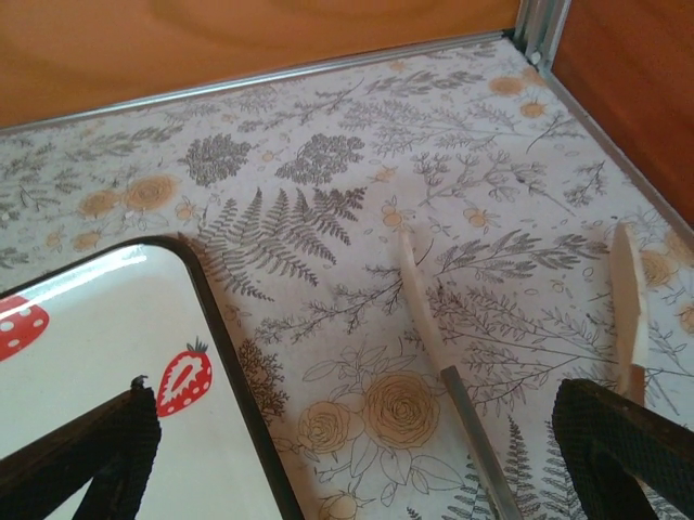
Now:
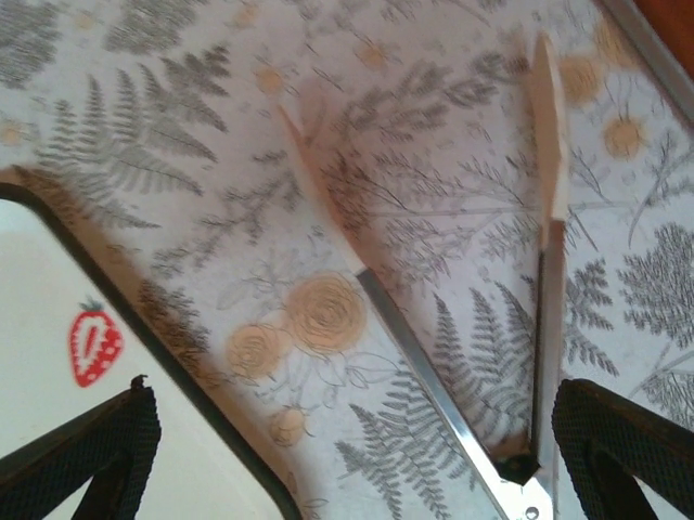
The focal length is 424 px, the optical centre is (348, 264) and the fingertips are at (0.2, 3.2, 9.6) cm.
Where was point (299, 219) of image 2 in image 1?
[394, 322]
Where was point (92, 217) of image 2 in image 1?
[222, 281]
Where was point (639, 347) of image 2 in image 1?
out of view
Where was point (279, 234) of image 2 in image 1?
[373, 330]
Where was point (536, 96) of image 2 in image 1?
[614, 269]
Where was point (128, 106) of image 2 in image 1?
[278, 212]
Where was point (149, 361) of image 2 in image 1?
[230, 408]
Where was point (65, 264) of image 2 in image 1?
[192, 308]
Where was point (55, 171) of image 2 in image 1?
[207, 243]
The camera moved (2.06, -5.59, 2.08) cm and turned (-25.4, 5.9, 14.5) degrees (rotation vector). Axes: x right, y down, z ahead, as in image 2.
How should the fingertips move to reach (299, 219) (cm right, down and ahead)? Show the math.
Match in image 1: (394, 322)
Lens distortion: small
Without the rotation = (394, 322) rotated by (25.4, -5.9, -14.5) degrees = (340, 123)
Parallax in y = 123 − 219 = -96 px
Pixels from centre = 123 − 264 = -141 px
Depth = (focal length × move down − pixels from centre × move ahead) ÷ parallax = (424 × (-5.59) − (-141) × 2.08) ÷ (-96) = (-2370.16 − (-293.28)) ÷ (-96) = -2076.88 ÷ (-96) = 21.6 cm
Right of the camera = (x − centre x) × depth ÷ focal length = (299 − 348) × 21.6 ÷ 424 = -2.5 cm
Down from the camera = (y − centre y) × depth ÷ focal length = (219 − 264) × 21.6 ÷ 424 = -2.3 cm
From the fingertips = (right, down, depth) − fingertips = (-2.5, -2.3, 21.6) − (0.2, 3.2, 9.6) = (-2.7, -5.5, 12.0) cm
Between the fingers? no
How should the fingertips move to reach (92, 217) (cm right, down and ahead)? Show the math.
Match in image 1: (222, 281)
Lens distortion: small
Without the rotation = (222, 281) rotated by (25.4, -5.9, -14.5) degrees = (146, 124)
Parallax in y = 124 − 217 = -93 px
Pixels from centre = 124 − 264 = -140 px
Depth = (focal length × move down − pixels from centre × move ahead) ÷ parallax = (424 × (-5.59) − (-140) × 2.08) ÷ (-93) = (-2370.16 − (-291.2)) ÷ (-93) = -2078.96 ÷ (-93) = 22.4 cm
Right of the camera ≈ -13.7 cm
Down from the camera ≈ -2.5 cm
From the fingertips = (right, down, depth) − fingertips = (-13.7, -2.5, 22.4) − (0.2, 3.2, 9.6) = (-13.9, -5.7, 12.8) cm
Between the fingers? no
